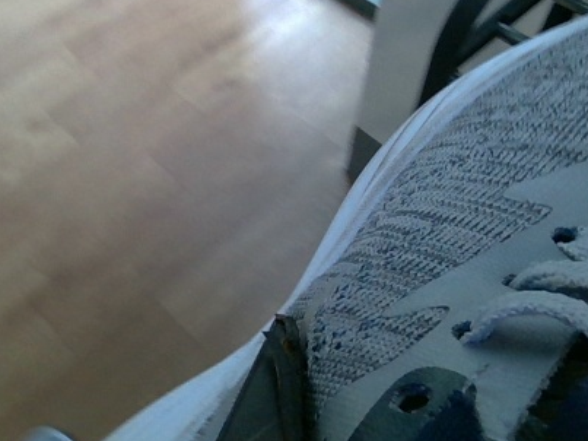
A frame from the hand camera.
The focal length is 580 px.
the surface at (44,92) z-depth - 39.3 inches.
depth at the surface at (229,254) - 32.4 inches.
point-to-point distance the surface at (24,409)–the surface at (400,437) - 29.3 inches.
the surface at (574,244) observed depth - 3.5 inches.
